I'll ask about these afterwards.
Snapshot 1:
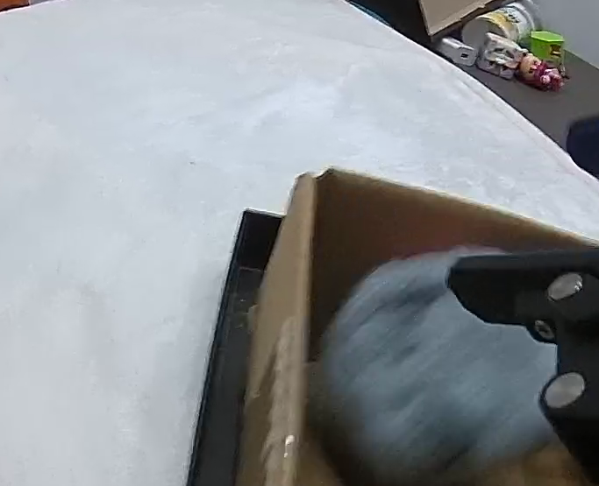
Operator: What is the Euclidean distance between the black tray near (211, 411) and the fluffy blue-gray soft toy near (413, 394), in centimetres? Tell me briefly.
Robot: Approximately 8.0 centimetres.
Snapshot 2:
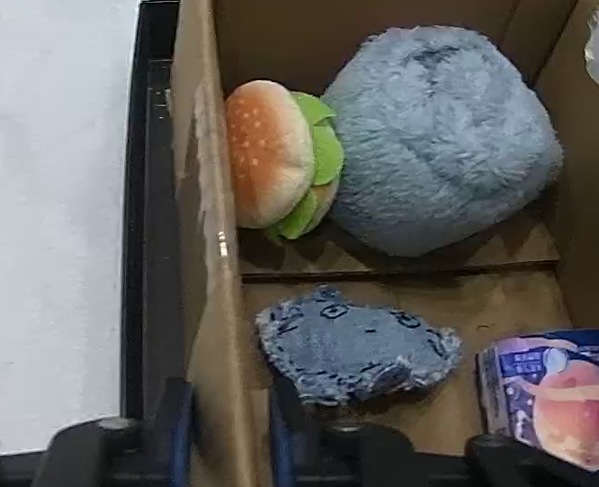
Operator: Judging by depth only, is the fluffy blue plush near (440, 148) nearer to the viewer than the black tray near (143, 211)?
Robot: yes
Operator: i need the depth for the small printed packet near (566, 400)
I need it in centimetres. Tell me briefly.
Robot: Approximately 19.6 centimetres.
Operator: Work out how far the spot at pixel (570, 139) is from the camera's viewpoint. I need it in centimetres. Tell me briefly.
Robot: Roughly 24.7 centimetres.
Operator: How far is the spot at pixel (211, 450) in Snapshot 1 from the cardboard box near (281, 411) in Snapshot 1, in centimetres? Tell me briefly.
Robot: Just about 9.6 centimetres.
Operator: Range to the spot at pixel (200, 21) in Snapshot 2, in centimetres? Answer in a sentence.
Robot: It's 17.0 centimetres away.
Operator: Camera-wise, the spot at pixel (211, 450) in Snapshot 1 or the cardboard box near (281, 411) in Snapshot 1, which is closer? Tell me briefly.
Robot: Looks like the cardboard box near (281, 411) in Snapshot 1.
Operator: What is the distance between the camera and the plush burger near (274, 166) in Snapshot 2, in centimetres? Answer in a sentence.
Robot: I'd estimate 20.1 centimetres.
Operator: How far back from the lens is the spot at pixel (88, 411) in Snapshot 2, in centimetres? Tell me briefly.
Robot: About 21.4 centimetres from the camera.
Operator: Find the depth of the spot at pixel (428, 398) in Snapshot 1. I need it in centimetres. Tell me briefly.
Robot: Close to 21.2 centimetres.
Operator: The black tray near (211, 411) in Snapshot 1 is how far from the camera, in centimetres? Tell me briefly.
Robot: Somewhere near 24.6 centimetres.
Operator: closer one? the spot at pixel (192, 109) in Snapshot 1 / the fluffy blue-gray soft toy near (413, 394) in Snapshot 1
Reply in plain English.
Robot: Should be the fluffy blue-gray soft toy near (413, 394) in Snapshot 1.
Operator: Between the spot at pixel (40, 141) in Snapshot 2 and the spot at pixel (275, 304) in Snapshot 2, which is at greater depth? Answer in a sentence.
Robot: The spot at pixel (40, 141) in Snapshot 2 is further.
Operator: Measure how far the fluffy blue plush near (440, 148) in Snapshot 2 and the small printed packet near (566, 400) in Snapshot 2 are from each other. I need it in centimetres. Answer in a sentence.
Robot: I'd say 8.8 centimetres.
